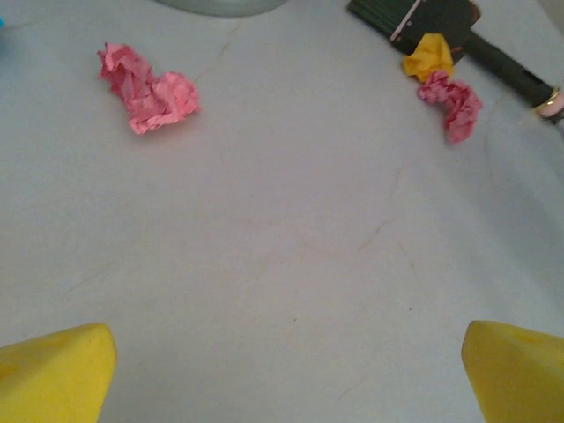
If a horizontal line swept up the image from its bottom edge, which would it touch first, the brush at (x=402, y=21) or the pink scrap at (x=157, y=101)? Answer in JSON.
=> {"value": "the pink scrap"}
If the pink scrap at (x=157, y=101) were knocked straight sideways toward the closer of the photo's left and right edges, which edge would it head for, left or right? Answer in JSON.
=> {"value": "left"}
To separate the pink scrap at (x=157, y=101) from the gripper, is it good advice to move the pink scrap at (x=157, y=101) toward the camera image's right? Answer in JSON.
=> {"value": "no"}
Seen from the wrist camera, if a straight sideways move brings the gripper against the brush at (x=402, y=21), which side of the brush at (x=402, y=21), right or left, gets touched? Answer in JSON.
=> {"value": "left"}
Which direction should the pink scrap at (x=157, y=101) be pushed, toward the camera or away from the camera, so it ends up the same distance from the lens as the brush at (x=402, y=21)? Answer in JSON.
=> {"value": "away from the camera"}
